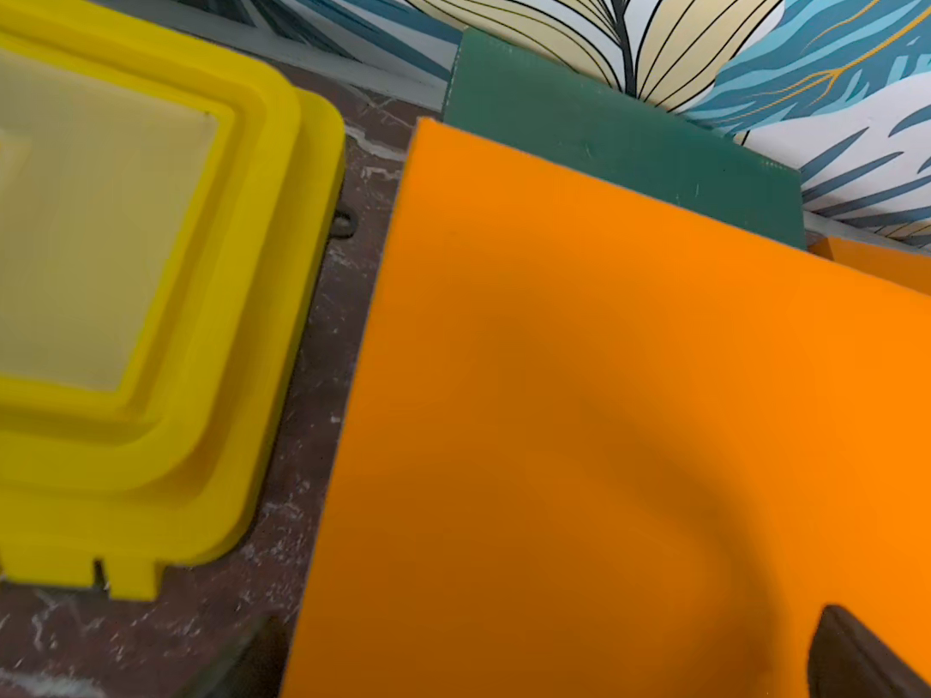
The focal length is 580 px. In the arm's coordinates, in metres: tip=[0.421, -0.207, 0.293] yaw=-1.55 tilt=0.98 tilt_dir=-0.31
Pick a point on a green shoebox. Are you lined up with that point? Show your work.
Green shoebox: at (620, 149)
Going straight down, the gripper lands at: (551, 630)
Gap right in the picture ≈ 0.114 m
Gap up in the picture ≈ 0.234 m
Picture right, in the arm's axes = (cos(yaw), sin(yaw)) = (cos(-1.55), sin(-1.55)) = (0.021, -1.000)
Picture up, in the arm's axes = (-sin(yaw), cos(yaw)) = (1.000, 0.021)
Move = gap right × picture right + gap up × picture up = 0.114 × (0.021, -1.000) + 0.234 × (1.000, 0.021) = (0.236, -0.109) m
Goal = tip + move = (0.421, -0.207) + (0.236, -0.109) = (0.657, -0.316) m
Length of the move = √(0.236² + (-0.109)²) = 0.260 m
Lined up (within 0.02 m)? 0.260 ≥ 0.02, so no
